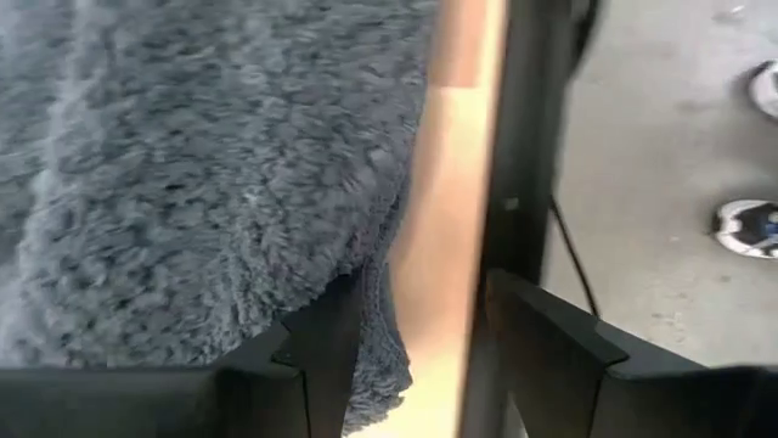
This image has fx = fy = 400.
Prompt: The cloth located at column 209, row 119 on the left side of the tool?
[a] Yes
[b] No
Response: a

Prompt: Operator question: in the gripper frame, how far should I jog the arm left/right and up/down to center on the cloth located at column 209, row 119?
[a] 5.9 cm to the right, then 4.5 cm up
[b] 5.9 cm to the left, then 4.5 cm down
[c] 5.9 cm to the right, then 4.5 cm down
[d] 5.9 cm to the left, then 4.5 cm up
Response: d

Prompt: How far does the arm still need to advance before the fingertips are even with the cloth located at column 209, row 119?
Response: 1.2 cm.

